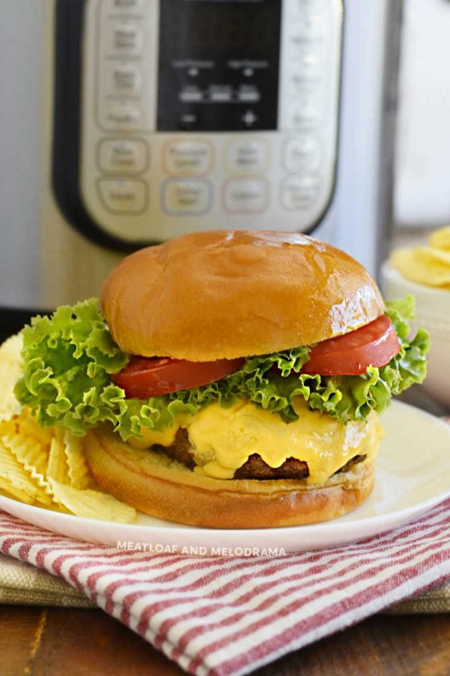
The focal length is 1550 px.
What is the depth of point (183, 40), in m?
0.712
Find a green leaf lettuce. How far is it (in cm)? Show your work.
Location: (261, 381)
Edge pixels: (22, 377), (423, 377)
Size in the image = 423 − 22 = 401 px
True size ≈ 16.1 cm
Distance from the camera = focal length × true size ÷ size in the image = 1550 × 16.1 ÷ 401 = 62.2 cm
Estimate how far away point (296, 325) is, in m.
0.597
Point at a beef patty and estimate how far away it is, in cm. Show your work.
Location: (252, 461)
Edge pixels: (155, 449), (361, 461)
Size in the image = √((361 − 155)² + (461 − 449)²) = 206 px
True size ≈ 8.2 cm
Distance from the camera = focal length × true size ÷ size in the image = 1550 × 8.2 ÷ 206 = 61.7 cm
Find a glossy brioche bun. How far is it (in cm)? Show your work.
Location: (217, 495)
Edge pixels: (91, 471), (363, 501)
Size in the image = √((363 − 91)² + (501 − 471)²) = 274 px
True size ≈ 10.8 cm
Distance from the camera = focal length × true size ÷ size in the image = 1550 × 10.8 ÷ 274 = 61.1 cm
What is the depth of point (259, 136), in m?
0.734
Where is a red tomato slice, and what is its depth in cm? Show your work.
Location: (170, 375)
Edge pixels: (112, 381), (243, 364)
Size in the image = √((243 − 112)² + (381 − 364)²) = 132 px
True size ≈ 5.2 cm
Distance from the camera = focal length × true size ÷ size in the image = 1550 × 5.2 ÷ 132 = 61.1 cm
